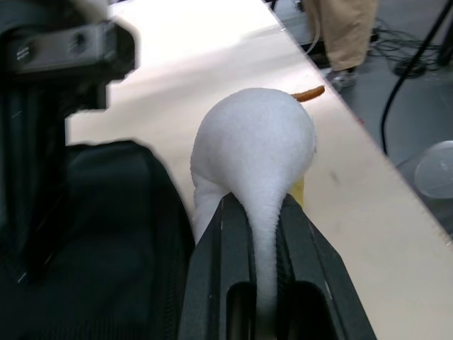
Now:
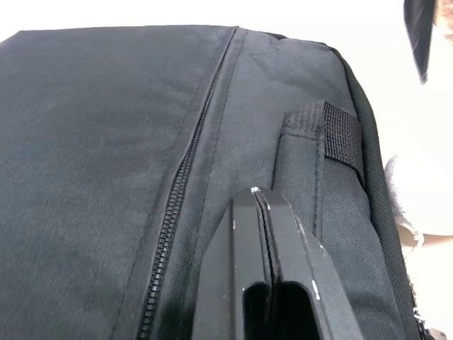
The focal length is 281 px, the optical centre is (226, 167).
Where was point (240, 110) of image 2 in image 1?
out of view
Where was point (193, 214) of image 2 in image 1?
out of view
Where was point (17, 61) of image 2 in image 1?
out of view
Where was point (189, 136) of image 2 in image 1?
out of view
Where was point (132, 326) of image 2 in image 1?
on the gripper
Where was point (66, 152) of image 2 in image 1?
out of view
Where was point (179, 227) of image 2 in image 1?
out of view
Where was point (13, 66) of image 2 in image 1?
out of view
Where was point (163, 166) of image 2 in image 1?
out of view
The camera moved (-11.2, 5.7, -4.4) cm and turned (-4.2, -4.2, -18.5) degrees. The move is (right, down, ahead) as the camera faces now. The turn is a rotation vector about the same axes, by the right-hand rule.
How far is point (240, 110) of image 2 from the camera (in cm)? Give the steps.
In image 1: out of view, so can't triangulate
Depth by eye ~ 13.7 cm
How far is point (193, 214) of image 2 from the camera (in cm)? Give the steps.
In image 1: out of view, so can't triangulate
Depth by eye ~ 9.5 cm
